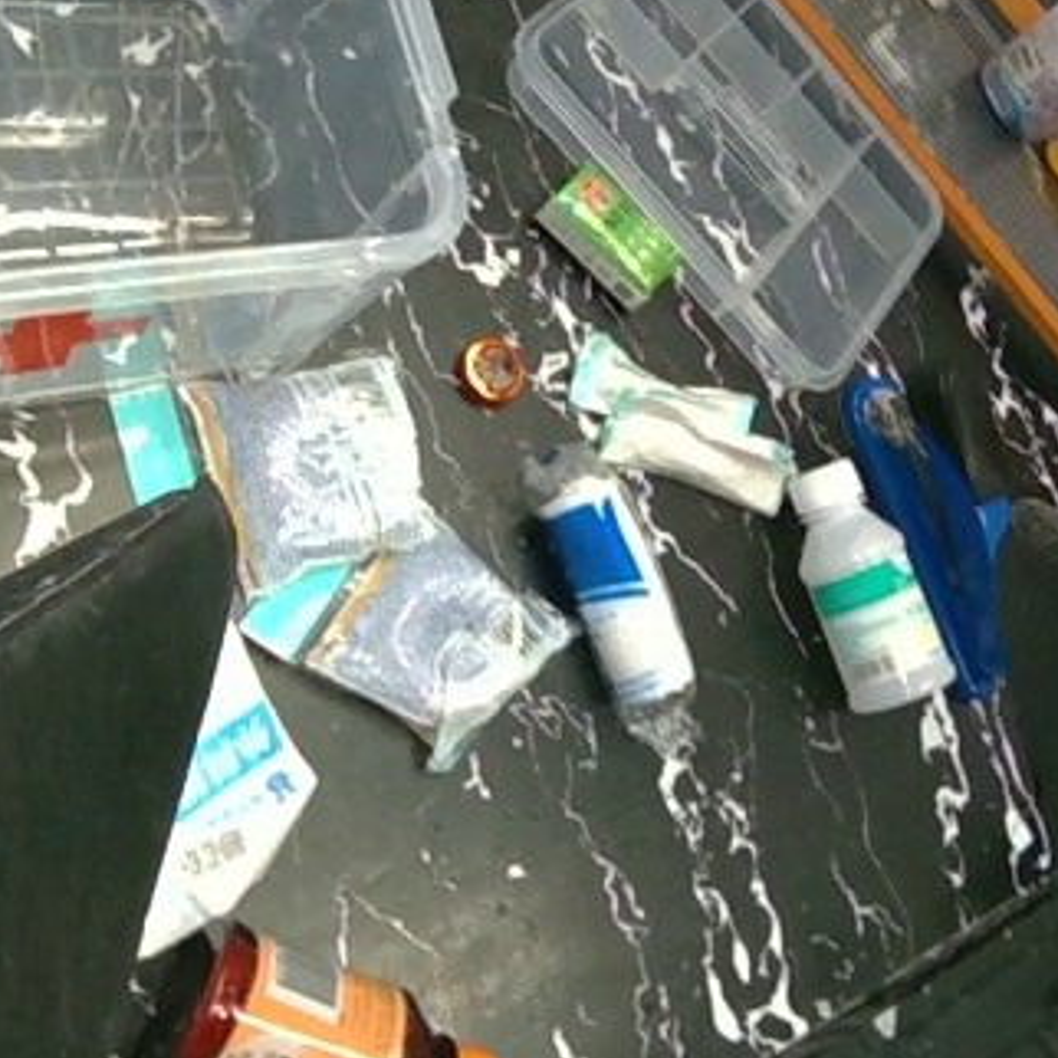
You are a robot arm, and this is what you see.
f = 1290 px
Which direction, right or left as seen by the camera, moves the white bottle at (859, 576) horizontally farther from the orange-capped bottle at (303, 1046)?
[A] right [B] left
A
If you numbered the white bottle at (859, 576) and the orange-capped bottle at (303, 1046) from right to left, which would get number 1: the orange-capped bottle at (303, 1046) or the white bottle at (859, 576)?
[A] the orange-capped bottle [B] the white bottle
B
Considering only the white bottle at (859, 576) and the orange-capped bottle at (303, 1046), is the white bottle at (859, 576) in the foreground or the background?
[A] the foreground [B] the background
B
